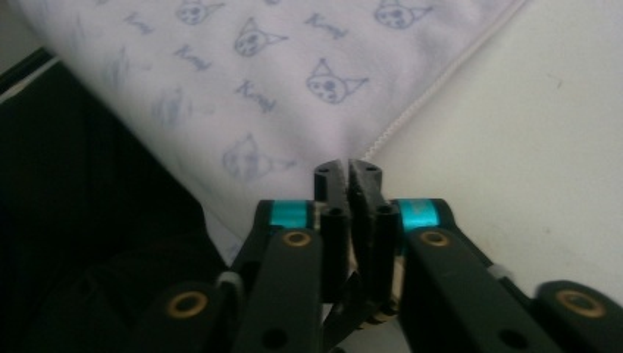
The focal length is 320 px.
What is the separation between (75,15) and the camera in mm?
202

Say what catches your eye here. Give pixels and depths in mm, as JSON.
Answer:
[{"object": "cloth", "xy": [279, 81], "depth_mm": 146}]

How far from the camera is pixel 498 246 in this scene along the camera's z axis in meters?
0.117

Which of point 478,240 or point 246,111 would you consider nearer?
point 478,240

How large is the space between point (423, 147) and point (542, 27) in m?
0.093

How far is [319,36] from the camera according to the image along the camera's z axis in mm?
162

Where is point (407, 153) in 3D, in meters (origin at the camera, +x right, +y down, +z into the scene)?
(0.041, -0.009, 0.136)

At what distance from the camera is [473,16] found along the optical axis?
0.155 m

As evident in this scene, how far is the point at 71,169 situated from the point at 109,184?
3.7 cm

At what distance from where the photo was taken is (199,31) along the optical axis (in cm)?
17.7

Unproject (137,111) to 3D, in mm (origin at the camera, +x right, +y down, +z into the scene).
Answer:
(-91, -34, 166)

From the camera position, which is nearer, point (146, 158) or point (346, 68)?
point (346, 68)

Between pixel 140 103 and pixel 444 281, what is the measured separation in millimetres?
166

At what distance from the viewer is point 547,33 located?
0.509 feet

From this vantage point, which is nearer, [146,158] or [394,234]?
[394,234]

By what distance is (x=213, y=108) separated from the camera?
14.7cm

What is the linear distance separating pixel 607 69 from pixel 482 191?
85mm

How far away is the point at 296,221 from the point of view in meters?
0.080
